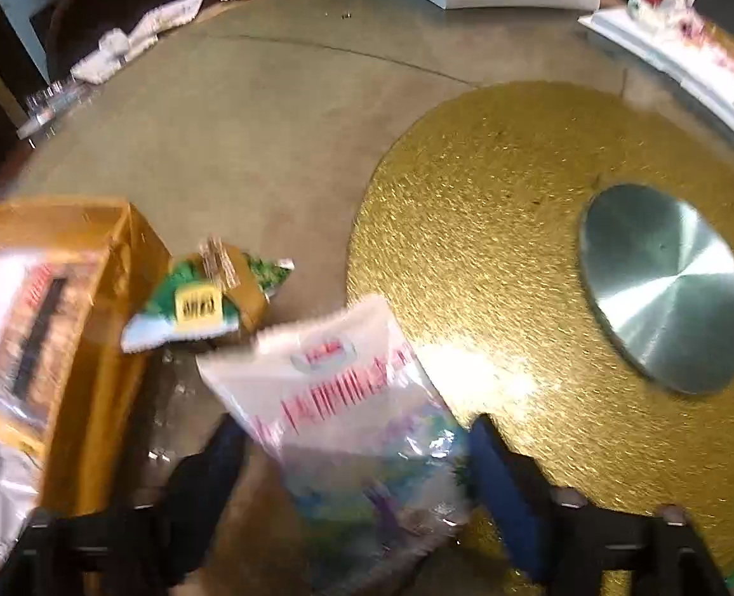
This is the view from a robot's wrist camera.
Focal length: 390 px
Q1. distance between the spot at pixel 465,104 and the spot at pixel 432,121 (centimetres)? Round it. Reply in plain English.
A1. Roughly 3 cm.

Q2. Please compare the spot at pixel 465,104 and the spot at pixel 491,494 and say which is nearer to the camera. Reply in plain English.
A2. The closer one is the spot at pixel 491,494.

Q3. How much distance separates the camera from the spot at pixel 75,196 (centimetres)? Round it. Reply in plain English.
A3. I'd estimate 24 cm.

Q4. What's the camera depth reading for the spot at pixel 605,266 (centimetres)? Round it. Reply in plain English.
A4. 15 cm or so.

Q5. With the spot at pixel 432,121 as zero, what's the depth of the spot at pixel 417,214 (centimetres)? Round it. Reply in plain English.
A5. Close to -3 cm.

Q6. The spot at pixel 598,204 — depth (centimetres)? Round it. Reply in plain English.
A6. Around 17 cm.

